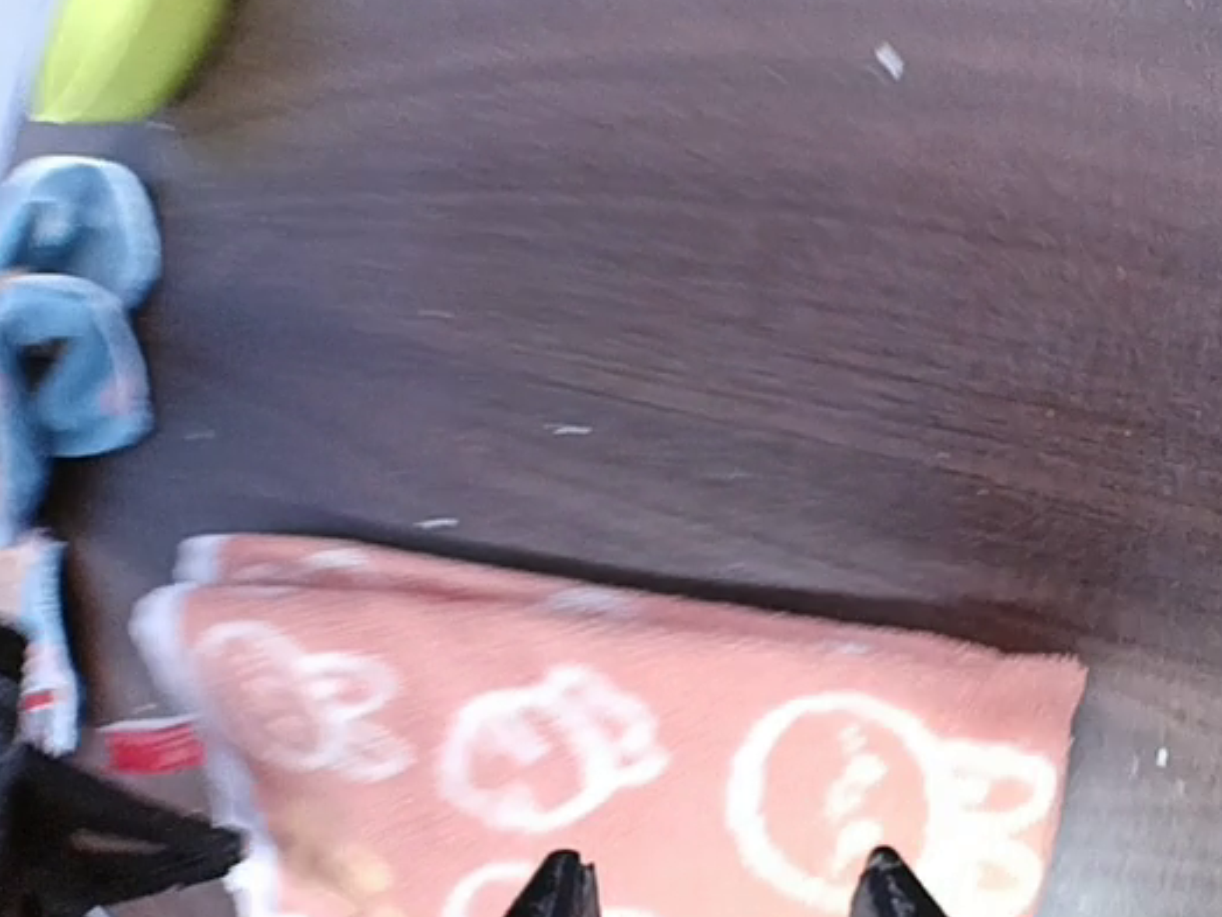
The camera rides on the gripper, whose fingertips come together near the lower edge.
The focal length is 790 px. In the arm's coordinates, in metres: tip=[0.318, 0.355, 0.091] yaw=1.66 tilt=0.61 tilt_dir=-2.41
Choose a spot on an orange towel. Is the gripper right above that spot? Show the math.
Orange towel: pixel (420, 722)
Where the gripper would land: (845, 749)
Gap right in the image ≈ -0.110 m
Gap up in the image ≈ -0.005 m, after correcting for the viewing angle (in raw pixels, the point is above the landing spot)
Image right, in the arm's axes = (cos(yaw), sin(yaw)) = (cos(1.66), sin(1.66)) = (-0.089, 0.996)
Image up, in the arm's axes = (-sin(yaw), cos(yaw)) = (-0.996, -0.089)
Move = gap right * image right + gap up * image up = -0.110 * (-0.089, 0.996) + (-0.005) * (-0.996, -0.089) = (0.015, -0.109) m
Target = tip + move = (0.318, 0.355) + (0.015, -0.109) = (0.333, 0.246) m
Length of the move = sqrt(0.015^2 + (-0.109)^2) = 0.110 m
Lined up (within 0.02 m)? 0.110 >= 0.02, so no
